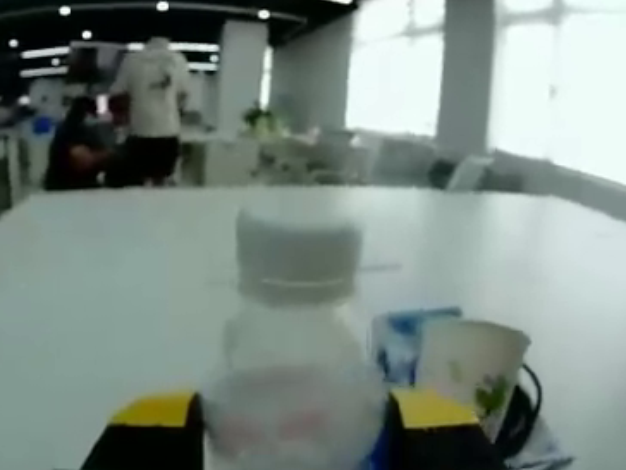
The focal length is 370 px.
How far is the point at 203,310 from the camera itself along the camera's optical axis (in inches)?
14.64

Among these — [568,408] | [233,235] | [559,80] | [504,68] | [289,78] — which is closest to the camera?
[568,408]

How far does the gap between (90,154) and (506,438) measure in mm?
2509

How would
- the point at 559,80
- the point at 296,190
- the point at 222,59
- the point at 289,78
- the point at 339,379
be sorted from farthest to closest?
the point at 289,78, the point at 222,59, the point at 559,80, the point at 296,190, the point at 339,379

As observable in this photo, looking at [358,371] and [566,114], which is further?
[566,114]

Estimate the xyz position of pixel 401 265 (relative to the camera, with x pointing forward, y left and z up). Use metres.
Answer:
(0.556, -0.138, -0.048)

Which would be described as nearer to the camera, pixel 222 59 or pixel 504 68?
pixel 504 68

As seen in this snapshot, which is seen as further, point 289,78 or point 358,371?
point 289,78

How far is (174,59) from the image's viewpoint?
7.421 ft

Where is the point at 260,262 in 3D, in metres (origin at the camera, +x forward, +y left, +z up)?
(0.081, 0.012, -0.006)

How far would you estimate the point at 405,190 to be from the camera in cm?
125.5

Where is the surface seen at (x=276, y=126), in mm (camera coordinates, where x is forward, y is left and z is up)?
(3328, 340, 1021)

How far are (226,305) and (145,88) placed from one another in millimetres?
2363

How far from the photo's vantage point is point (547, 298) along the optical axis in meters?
0.468

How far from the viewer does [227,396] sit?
0.283 ft

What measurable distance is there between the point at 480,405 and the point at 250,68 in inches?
231.85

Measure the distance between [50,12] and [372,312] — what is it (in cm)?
602.7

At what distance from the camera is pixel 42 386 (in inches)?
8.39

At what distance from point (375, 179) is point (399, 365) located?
7.591 feet

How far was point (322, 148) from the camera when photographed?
3.023 metres

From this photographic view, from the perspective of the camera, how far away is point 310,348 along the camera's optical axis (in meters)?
0.084

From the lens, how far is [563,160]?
6.667 feet

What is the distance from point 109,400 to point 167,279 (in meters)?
0.220
